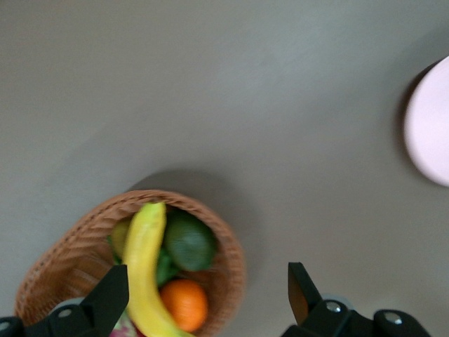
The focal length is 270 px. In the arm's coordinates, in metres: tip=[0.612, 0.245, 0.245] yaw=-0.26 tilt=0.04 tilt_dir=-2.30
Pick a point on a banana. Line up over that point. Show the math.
Banana: pixel (144, 263)
Where the gripper would land: (220, 183)
Offset right in the picture ≈ -0.093 m
Offset up in the picture ≈ -0.082 m
Picture right, in the arm's axes = (cos(yaw), sin(yaw)) = (cos(-0.26), sin(-0.26)) = (0.966, -0.257)
Picture up, in the arm's axes = (-sin(yaw), cos(yaw)) = (0.257, 0.966)
Move = offset right × picture right + offset up × picture up = -0.093 × (0.966, -0.257) + (-0.082) × (0.257, 0.966) = (-0.111, -0.055) m
Goal = tip + move = (0.612, 0.245) + (-0.111, -0.055) = (0.501, 0.190) m
Distance to move = √((-0.111)² + (-0.055)²) = 0.124 m
Lined up already (within 0.02 m)? 0.124 ≥ 0.02, so no
